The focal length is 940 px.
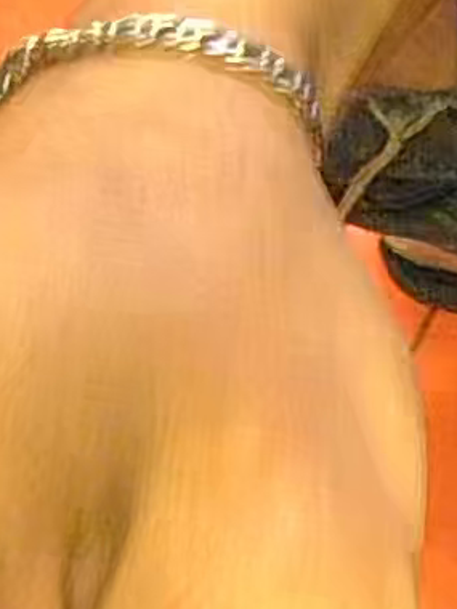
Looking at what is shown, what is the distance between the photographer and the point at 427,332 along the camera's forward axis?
603 millimetres

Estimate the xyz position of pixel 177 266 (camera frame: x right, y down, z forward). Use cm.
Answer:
(-0.4, -0.3, 8.1)

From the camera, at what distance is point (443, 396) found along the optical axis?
1.965 ft

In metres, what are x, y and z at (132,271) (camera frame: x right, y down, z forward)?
(-0.008, -0.003, 0.078)

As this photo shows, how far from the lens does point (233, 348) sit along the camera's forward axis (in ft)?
0.254

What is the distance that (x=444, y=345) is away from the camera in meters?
0.602

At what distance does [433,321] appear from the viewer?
60.1 centimetres

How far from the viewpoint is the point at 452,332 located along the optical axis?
1.975ft

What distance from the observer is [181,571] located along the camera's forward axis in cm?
7.1

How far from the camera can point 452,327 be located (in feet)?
1.977

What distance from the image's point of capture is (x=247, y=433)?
74 mm
